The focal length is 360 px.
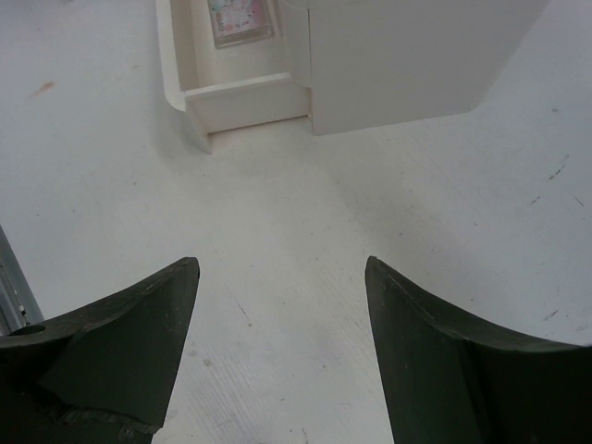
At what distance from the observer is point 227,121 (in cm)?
35.0

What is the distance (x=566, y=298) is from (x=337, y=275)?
0.647ft

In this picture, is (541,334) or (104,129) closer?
(541,334)

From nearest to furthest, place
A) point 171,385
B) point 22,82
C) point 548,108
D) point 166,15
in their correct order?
point 171,385
point 166,15
point 548,108
point 22,82

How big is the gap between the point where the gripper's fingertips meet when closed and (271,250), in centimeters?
18.7

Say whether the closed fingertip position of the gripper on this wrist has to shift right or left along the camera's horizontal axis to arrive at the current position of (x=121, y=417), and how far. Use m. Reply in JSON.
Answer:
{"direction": "left", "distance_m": 0.036}

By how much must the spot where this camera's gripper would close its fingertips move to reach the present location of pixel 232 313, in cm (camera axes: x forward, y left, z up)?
(17.2, 5.0, -5.9)

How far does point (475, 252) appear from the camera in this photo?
323 millimetres

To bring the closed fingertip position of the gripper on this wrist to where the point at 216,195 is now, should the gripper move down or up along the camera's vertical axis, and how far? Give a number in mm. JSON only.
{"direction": "up", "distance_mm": 48}

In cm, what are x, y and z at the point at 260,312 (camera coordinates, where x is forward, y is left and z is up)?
(32.1, 3.2, -7.5)

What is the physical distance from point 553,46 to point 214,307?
0.438 meters

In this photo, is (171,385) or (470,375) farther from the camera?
(171,385)

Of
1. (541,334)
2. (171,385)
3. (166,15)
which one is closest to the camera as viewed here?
(171,385)

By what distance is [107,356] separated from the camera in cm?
8.0

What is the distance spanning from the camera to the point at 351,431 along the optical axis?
0.947 feet

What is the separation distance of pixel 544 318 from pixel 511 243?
0.068 meters

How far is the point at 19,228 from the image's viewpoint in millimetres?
359

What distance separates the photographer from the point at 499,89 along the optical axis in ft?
1.210

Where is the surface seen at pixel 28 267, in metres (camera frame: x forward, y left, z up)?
(0.346, 0.259, -0.039)

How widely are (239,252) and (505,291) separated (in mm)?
239

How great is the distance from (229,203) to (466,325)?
29.3 cm

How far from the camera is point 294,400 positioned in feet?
0.977

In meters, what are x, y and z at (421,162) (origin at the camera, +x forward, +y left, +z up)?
(0.352, -0.122, 0.063)

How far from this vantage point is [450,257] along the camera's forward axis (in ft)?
1.061

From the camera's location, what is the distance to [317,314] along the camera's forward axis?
317 mm

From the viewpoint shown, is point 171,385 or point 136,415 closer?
point 136,415

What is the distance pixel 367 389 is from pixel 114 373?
10.10 inches
